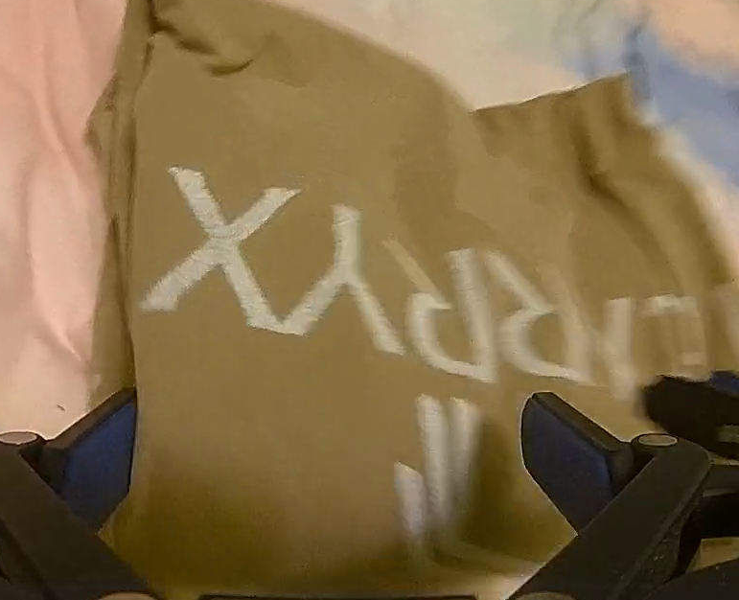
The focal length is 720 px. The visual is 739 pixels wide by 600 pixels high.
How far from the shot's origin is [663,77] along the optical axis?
1.663 feet

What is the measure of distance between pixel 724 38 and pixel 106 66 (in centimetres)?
56.6

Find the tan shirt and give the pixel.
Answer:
(334, 236)

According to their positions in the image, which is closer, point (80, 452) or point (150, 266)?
point (80, 452)

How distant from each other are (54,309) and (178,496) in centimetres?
9.5

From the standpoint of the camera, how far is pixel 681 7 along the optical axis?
59.2 centimetres

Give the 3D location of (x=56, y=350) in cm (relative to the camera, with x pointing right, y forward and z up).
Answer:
(-9.6, 20.5, -1.7)

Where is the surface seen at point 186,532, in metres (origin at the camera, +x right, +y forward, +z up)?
(-0.040, 0.149, -0.052)

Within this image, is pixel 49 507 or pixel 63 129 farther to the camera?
pixel 63 129

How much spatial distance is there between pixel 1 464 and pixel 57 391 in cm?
11.6

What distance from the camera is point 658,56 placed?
525 mm

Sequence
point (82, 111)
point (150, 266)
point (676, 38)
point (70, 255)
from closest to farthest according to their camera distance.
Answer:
point (150, 266)
point (70, 255)
point (82, 111)
point (676, 38)

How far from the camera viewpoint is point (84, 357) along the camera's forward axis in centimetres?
20.7

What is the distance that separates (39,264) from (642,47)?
483 mm

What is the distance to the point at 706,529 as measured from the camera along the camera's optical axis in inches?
3.43

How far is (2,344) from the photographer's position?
0.199 metres

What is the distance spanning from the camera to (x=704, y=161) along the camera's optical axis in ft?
1.472

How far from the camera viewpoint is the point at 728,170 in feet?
1.497
